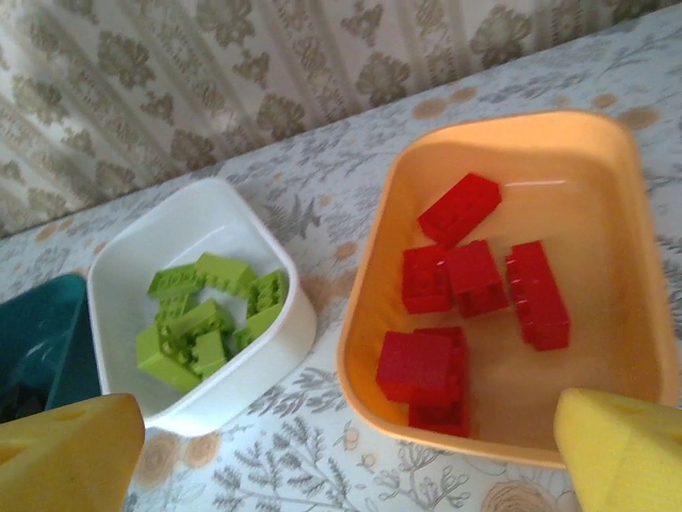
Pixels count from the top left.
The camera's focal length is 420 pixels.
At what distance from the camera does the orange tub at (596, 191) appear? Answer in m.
It's about 0.308 m away.
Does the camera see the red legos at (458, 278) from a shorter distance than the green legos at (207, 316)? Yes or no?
Yes
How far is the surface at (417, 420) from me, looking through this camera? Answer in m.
Somewhere near 0.237 m.
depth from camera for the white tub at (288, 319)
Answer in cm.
About 28.4 cm.
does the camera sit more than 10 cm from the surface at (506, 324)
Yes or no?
Yes
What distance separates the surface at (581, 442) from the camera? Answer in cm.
The surface at (581, 442) sits about 8.5 cm away.
